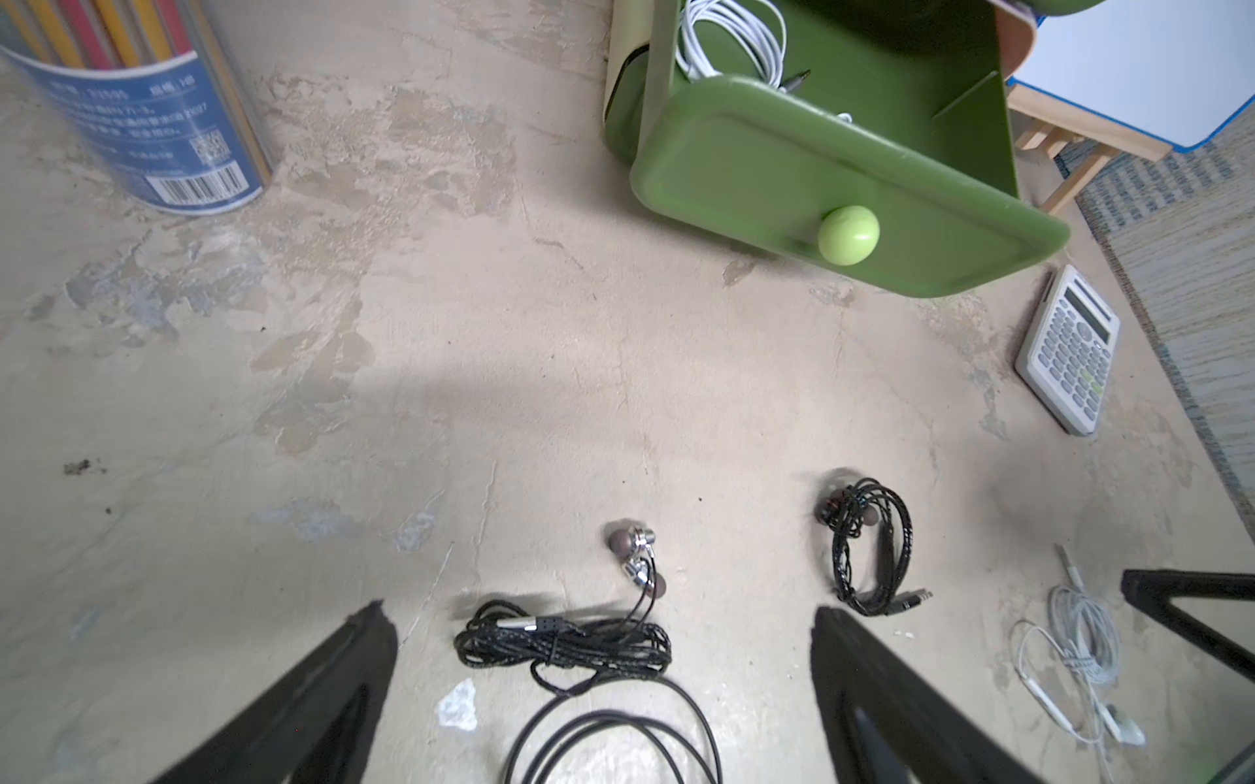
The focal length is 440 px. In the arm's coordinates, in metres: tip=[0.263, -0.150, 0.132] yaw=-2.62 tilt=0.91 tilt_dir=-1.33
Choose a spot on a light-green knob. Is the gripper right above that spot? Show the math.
Light-green knob: at (852, 227)
Spot straight below the gripper: (520, 602)
Offset right in the image ≈ 0.110 m
Offset up in the image ≈ 0.137 m
Image right, in the arm's axes = (cos(yaw), sin(yaw)) = (cos(-2.62), sin(-2.62)) = (-0.867, -0.498)
Image up, in the arm's axes = (-sin(yaw), cos(yaw)) = (0.498, -0.867)
Move = offset right × image right + offset up × image up = 0.110 × (-0.867, -0.498) + 0.137 × (0.498, -0.867) = (-0.027, -0.174) m
Goal = tip + move = (0.263, -0.150) + (-0.027, -0.174) = (0.236, -0.324) m
Length of the move = √((-0.027)² + (-0.174)²) = 0.176 m
Lined up (within 0.02 m)? 0.176 ≥ 0.02, so no
